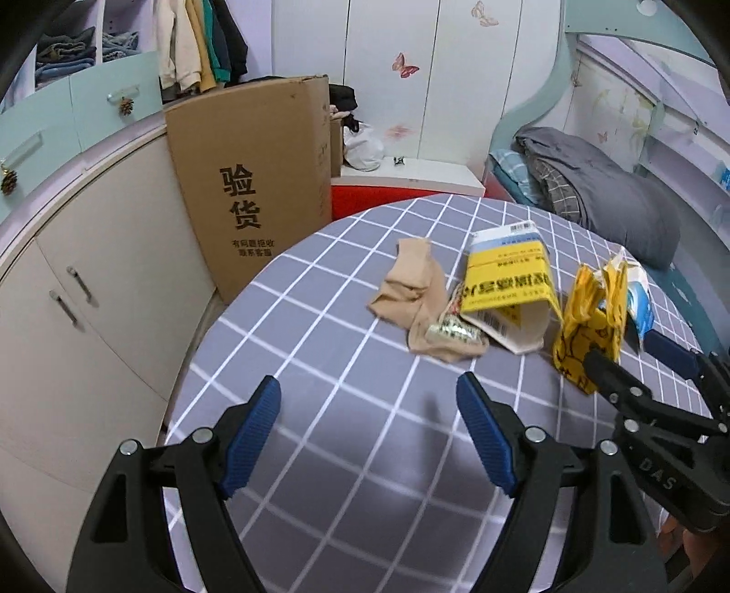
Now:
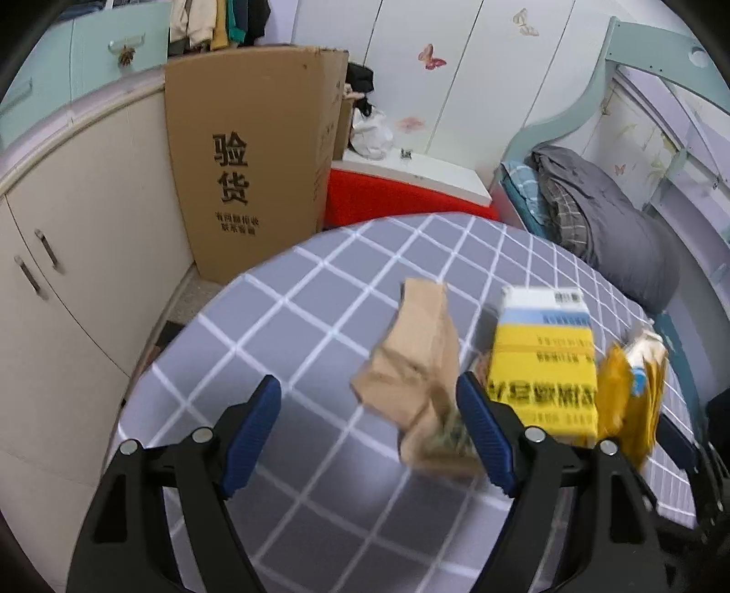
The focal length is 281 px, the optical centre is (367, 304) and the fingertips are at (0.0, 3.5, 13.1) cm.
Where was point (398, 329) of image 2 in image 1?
[396, 268]
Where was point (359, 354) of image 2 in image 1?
[371, 288]
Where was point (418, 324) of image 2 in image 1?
[411, 264]
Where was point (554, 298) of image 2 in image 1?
[510, 230]
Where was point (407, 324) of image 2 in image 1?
[403, 264]
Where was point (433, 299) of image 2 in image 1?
[421, 248]
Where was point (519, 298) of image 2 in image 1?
[484, 235]
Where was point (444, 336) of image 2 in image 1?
[431, 269]
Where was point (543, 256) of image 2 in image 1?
[516, 215]
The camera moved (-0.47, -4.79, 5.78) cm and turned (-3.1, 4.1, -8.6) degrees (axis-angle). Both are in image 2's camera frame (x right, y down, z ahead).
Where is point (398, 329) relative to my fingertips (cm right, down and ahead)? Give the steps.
Match in image 1: (396, 268)
Lens distortion: small
Corrected for the turn = (396, 268) rotated by (3.1, -4.1, 8.6) degrees = (382, 256)
Shift in y = 256 - 329 = -73 px
Pixels from centre = 256 - 304 = -48 px
Depth = (focal length * move down - pixels from centre * move ahead) / shift = (281 * (-4.79) - (-48) * 5.78) / (-73) = (-1345.99 - (-277.44)) / (-73) = -1068.55 / (-73) = 14.6 cm
Right of the camera = (x - centre x) * depth / focal length = (398 - 367) * 14.6 / 281 = 1.6 cm
Down from the camera = (y - centre y) * depth / focal length = (329 - 304) * 14.6 / 281 = 1.3 cm
From the fingertips = (right, down, depth) - fingertips = (1.6, 1.3, 14.6) - (0.0, 3.5, 13.1) = (1.6, -2.2, 1.5) cm
Between the fingers? no
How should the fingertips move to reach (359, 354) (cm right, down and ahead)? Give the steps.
Match in image 1: (371, 288)
Lens distortion: small
Corrected for the turn = (371, 288) rotated by (3.1, -4.1, 8.6) degrees = (354, 272)
Shift in y = 272 - 354 = -82 px
Pixels from centre = 272 - 304 = -32 px
Depth = (focal length * move down - pixels from centre * move ahead) / shift = (281 * (-4.79) - (-32) * 5.78) / (-82) = (-1345.99 - (-184.96)) / (-82) = -1161.03 / (-82) = 14.2 cm
Right of the camera = (x - centre x) * depth / focal length = (359 - 367) * 14.2 / 281 = -0.4 cm
Down from the camera = (y - centre y) * depth / focal length = (354 - 304) * 14.2 / 281 = 2.5 cm
From the fingertips = (right, down, depth) - fingertips = (-0.4, 2.5, 14.2) - (0.0, 3.5, 13.1) = (-0.4, -1.0, 1.1) cm
Between the fingers? maybe
